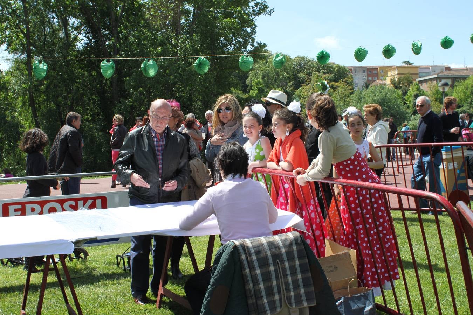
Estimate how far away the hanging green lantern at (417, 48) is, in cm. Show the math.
Opposite edges: (416, 40), (416, 55)
Real size ≈ 36.0 cm
Size in pixels = 55 - 40 = 15 px
Focal length ≈ 410 px
Distance = focal length × real size / size in pixels = 410 × 36.0 / 15 = 984.0 cm
